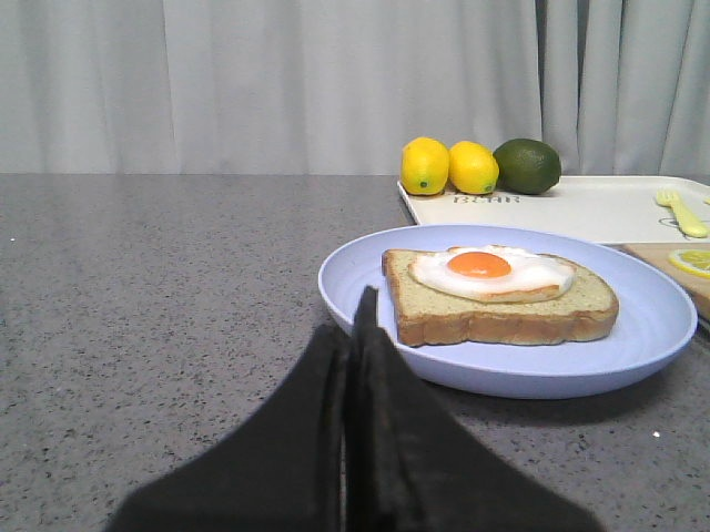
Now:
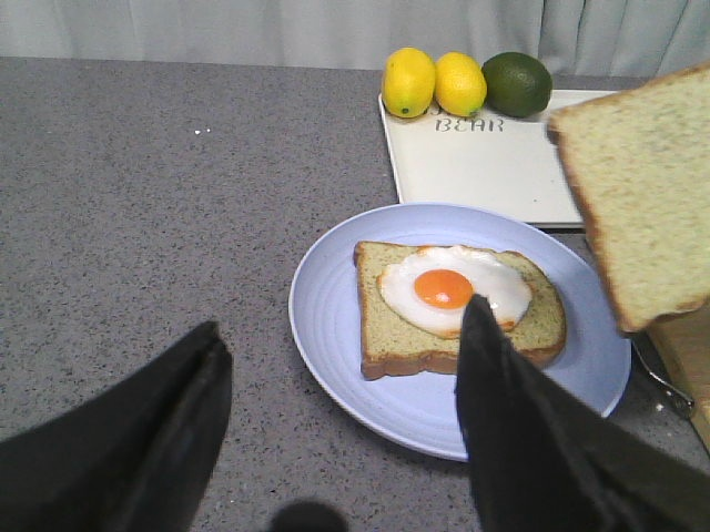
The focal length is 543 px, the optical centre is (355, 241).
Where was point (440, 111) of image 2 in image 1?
[457, 192]
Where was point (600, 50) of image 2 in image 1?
[601, 150]
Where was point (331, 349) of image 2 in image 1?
hidden
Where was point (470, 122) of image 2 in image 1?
[487, 198]
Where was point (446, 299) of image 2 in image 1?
[483, 271]
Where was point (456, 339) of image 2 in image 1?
[498, 301]
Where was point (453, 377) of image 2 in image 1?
[501, 346]
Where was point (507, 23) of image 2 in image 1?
[510, 129]
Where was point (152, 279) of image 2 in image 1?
[176, 291]
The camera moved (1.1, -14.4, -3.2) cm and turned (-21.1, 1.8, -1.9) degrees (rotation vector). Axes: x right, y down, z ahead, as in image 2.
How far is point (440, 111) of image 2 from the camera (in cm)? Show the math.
In image 1: (457, 192)
Lens distortion: small
Without the rotation = (457, 192) rotated by (21.1, -1.8, 1.9) degrees = (455, -22)
Parallax in y = -22 - 111 = -133 px
Pixels from centre = -22 - 241 = -263 px
Depth = (focal length * move down - pixels from centre * move ahead) / parallax = (543 * (-14.4) - (-263) * (-3.2)) / (-133) = (-7819.2 - 841.6) / (-133) = -8660.8 / (-133) = 65.1 cm
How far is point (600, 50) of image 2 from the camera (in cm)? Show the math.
In image 1: (601, 150)
Lens distortion: small
Without the rotation = (601, 150) rotated by (21.1, -1.8, 1.9) degrees = (620, -67)
Parallax in y = -67 - 50 = -117 px
Pixels from centre = -67 - 241 = -308 px
Depth = (focal length * move down - pixels from centre * move ahead) / parallax = (543 * (-14.4) - (-308) * (-3.2)) / (-117) = (-7819.2 - 985.6) / (-117) = -8804.8 / (-117) = 75.3 cm
